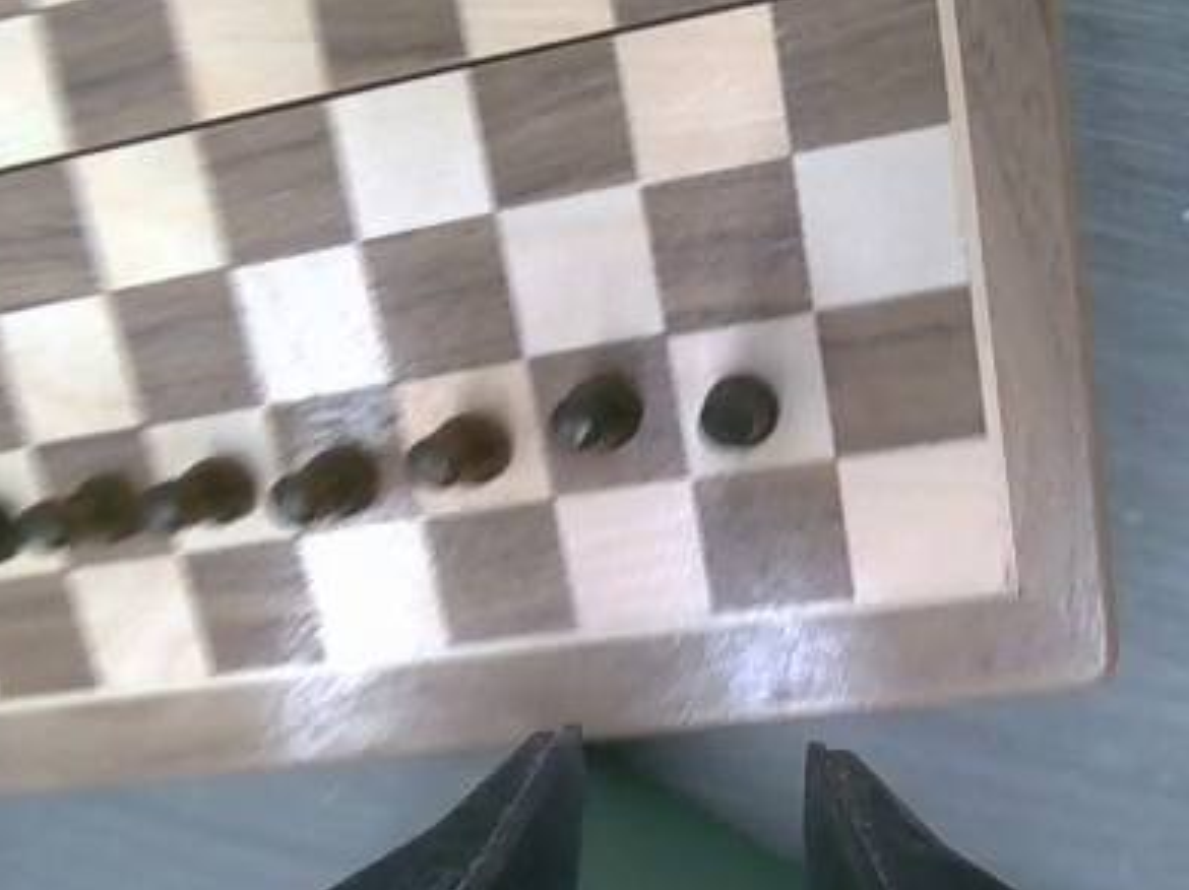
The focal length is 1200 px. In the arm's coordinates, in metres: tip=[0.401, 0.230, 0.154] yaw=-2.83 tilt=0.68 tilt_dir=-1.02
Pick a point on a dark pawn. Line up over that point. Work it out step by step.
Dark pawn: at (742, 406)
Going straight down, the gripper lands at: (791, 604)
Error right in the image ≈ -0.009 m
Error up in the image ≈ 0.042 m
Image right, in the arm's axes = (cos(yaw), sin(yaw)) = (cos(-2.83), sin(-2.83)) = (-0.952, -0.307)
Image up, in the arm's axes = (-sin(yaw), cos(yaw)) = (0.307, -0.952)
Move = error right × image right + error up × image up = -0.009 × (-0.952, -0.307) + 0.042 × (0.307, -0.952) = (0.021, -0.037) m
Target = tip + move = (0.401, 0.230) + (0.021, -0.037) = (0.422, 0.193) m
Length of the move = √(0.021² + (-0.037)²) = 0.043 m
Lined up before moving (within 0.02 m)? 0.043 ≥ 0.02, so no
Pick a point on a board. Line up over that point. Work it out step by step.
Board: at (809, 193)
Going straight down, the gripper lands at: (791, 604)
Error right in the image ≈ 0.002 m
Error up in the image ≈ 0.082 m
Image right, in the arm's axes = (cos(yaw), sin(yaw)) = (cos(-2.83), sin(-2.83)) = (-0.952, -0.307)
Image up, in the arm's axes = (-sin(yaw), cos(yaw)) = (0.307, -0.952)
Move = error right × image right + error up × image up = 0.002 × (-0.952, -0.307) + 0.082 × (0.307, -0.952) = (0.023, -0.079) m
Target = tip + move = (0.401, 0.230) + (0.023, -0.079) = (0.424, 0.151) m
Length of the move = √(0.023² + (-0.079)²) = 0.082 m
Lined up before moving (within 0.02 m)? 0.082 ≥ 0.02, so no
